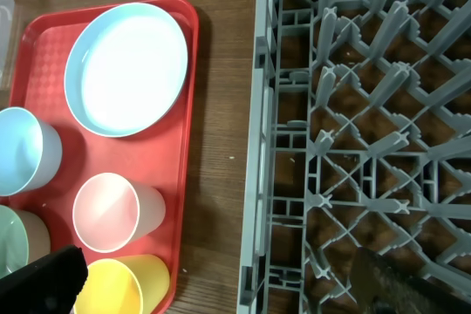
the light-blue bowl at (19, 143) approach depth from the fingertips (centimetres) ... 31.6
the light-blue bowl at (19, 143) lateral displacement relative to the gripper (centimetres) ... left: 29.5
